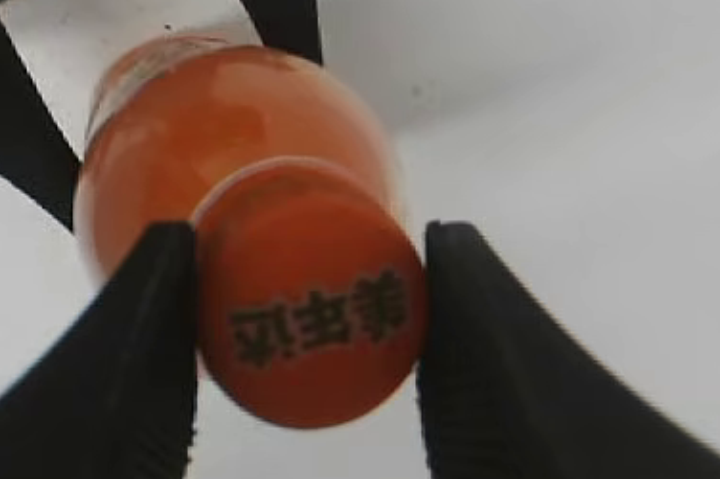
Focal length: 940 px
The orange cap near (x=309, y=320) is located 0.8 cm from the end effector's fingertips.
